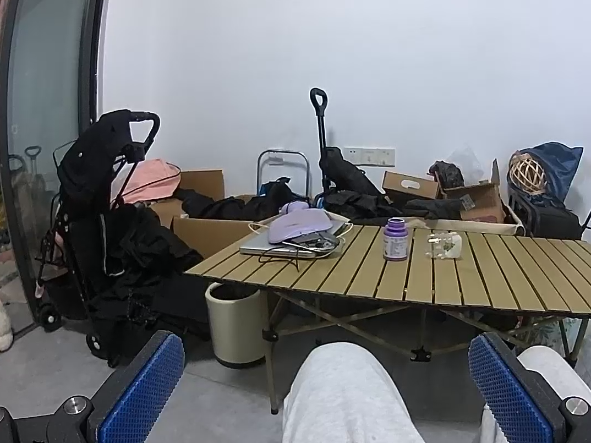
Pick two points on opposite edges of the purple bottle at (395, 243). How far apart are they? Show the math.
Physical size ≈ 10.4 cm
Edges: (395, 218), (395, 260)
Size in pixels = 260 - 218 = 42 px
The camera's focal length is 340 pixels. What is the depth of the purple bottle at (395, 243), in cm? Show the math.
Depth = focal length × physical size / size in pixels = 340 × 10.4 / 42 = 84.2 cm
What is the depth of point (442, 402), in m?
0.94
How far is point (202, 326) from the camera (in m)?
1.11
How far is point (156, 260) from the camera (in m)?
1.07
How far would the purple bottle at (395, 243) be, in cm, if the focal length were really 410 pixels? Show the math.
Depth = focal length × physical size / size in pixels = 410 × 10.4 / 42 = 101.5 cm
